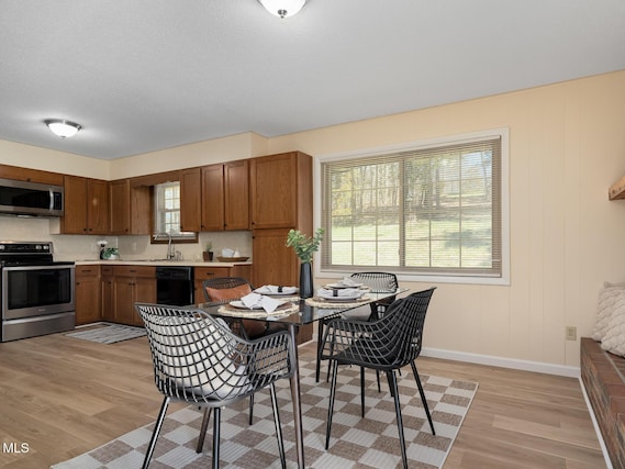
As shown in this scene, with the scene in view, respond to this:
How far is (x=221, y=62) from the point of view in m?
3.03

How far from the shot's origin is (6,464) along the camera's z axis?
81.4 inches

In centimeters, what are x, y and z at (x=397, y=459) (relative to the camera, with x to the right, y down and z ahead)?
(44, 116, 202)

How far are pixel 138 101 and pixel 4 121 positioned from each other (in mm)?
1816

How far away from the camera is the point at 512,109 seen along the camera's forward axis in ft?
11.6

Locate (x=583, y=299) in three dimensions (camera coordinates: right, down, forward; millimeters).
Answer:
(2244, 536, 3194)

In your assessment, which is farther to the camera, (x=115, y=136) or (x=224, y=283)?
(x=115, y=136)

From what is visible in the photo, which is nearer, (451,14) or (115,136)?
(451,14)

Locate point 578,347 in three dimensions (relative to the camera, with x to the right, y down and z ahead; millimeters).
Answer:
(2215, 942, 3219)

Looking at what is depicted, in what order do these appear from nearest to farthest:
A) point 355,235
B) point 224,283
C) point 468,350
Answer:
point 224,283 < point 468,350 < point 355,235

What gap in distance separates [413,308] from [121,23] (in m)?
2.49

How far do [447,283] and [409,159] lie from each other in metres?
1.34

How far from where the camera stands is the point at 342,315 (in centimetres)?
325

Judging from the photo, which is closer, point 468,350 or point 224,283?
point 224,283

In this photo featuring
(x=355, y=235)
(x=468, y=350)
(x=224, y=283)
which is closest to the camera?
(x=224, y=283)

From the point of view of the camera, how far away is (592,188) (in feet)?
10.4

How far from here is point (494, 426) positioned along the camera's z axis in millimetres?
2352

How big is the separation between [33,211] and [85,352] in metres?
2.32

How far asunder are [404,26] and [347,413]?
2544mm

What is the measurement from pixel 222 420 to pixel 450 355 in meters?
2.28

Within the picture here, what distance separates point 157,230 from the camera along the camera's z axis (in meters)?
6.29

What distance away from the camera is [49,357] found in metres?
4.06

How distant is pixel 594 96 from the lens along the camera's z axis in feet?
10.4
